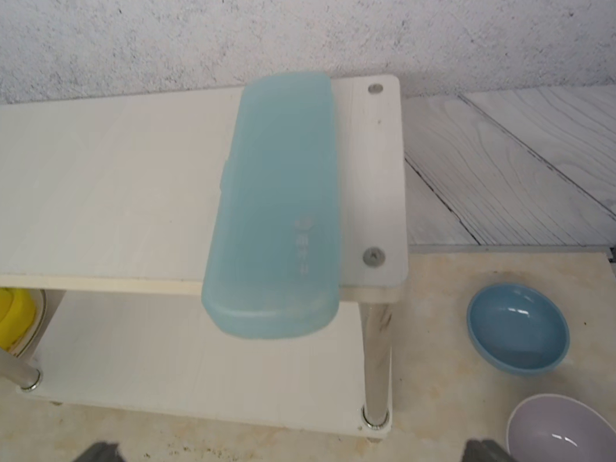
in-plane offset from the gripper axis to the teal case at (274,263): Left: 1.2 cm and down: 2.5 cm
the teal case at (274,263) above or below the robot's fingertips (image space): Above
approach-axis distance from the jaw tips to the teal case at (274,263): 11.6 cm
